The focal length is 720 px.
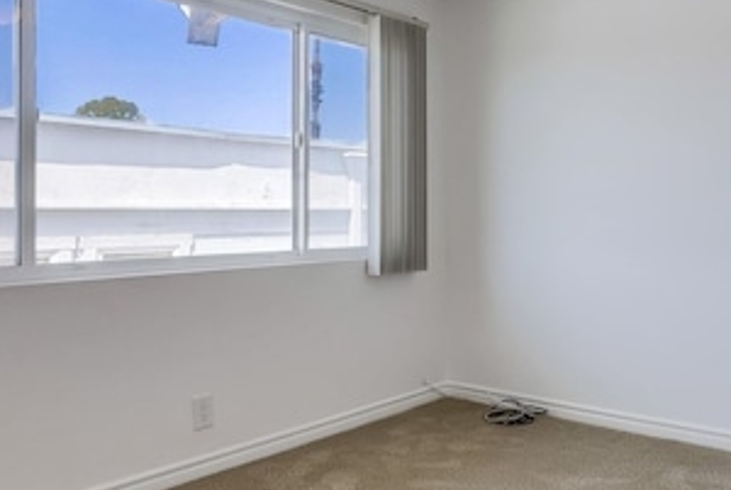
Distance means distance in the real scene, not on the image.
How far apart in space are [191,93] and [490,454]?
2036 mm

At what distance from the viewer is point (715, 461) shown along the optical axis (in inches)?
114

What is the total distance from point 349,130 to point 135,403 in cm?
166

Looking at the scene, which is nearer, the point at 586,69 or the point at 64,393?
the point at 64,393

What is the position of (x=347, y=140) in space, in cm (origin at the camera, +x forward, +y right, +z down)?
(381, -7, -55)

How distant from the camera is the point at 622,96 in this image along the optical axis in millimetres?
3345

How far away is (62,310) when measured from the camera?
281cm

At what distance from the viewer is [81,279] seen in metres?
2.86

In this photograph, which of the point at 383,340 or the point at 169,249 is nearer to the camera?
the point at 169,249

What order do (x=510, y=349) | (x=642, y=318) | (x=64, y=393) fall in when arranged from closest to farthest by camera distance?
(x=64, y=393) → (x=642, y=318) → (x=510, y=349)

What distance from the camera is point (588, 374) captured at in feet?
11.7

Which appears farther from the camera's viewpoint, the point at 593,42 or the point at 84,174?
the point at 593,42

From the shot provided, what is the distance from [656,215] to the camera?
3.24 m

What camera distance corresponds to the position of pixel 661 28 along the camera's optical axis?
3176mm

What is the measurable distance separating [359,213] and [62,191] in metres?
1.46

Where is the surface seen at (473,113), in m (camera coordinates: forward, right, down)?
(4.03, 0.64, -0.75)

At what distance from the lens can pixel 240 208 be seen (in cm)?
340

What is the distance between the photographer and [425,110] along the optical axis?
4.00 metres

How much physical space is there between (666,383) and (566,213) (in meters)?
0.99

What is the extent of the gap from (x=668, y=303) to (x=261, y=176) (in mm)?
2001

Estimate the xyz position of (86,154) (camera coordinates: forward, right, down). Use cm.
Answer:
(292, -100, -34)

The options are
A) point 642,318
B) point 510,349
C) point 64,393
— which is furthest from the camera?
point 510,349

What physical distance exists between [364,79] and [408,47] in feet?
0.96
